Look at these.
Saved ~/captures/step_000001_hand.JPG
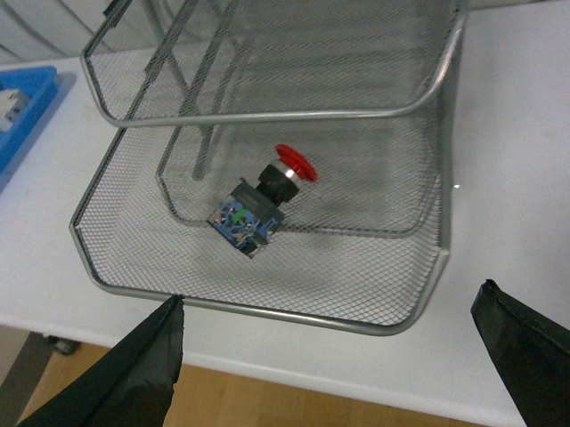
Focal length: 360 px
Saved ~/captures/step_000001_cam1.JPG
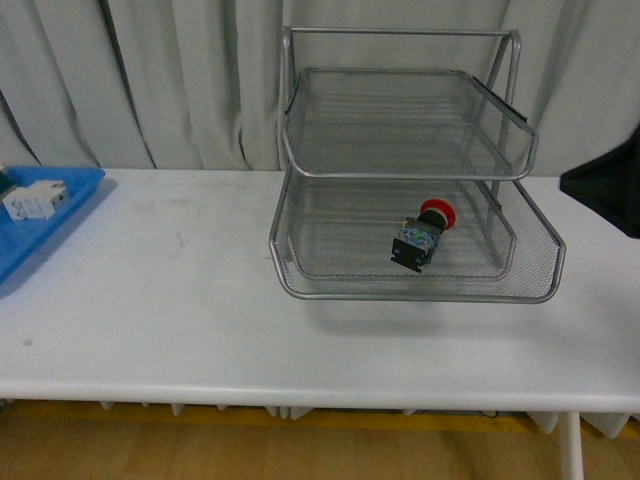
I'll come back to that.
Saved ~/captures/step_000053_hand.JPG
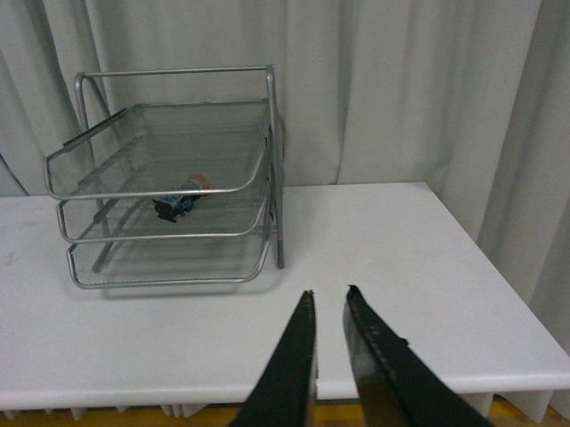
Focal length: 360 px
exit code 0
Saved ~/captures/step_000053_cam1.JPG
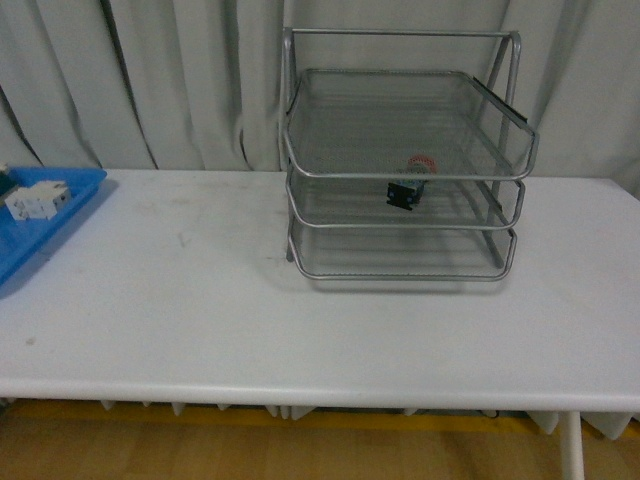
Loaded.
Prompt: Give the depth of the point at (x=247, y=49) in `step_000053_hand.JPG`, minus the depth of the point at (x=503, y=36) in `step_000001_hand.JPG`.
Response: 0.18 metres

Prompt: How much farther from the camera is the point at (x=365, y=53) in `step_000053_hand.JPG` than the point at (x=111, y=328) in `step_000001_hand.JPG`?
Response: 0.25 metres

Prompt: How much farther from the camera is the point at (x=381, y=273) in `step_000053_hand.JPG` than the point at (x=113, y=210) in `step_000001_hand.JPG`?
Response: 0.24 metres

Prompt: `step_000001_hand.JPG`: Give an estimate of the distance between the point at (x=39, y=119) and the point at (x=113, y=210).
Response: 0.45 metres

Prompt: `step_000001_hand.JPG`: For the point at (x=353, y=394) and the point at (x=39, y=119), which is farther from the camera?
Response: The point at (x=39, y=119)

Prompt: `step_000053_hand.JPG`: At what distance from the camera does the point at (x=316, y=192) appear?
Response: 0.75 metres

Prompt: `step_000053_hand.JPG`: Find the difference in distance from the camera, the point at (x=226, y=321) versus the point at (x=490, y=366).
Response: 0.07 metres

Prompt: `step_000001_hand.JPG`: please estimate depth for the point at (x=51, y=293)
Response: 0.41 metres

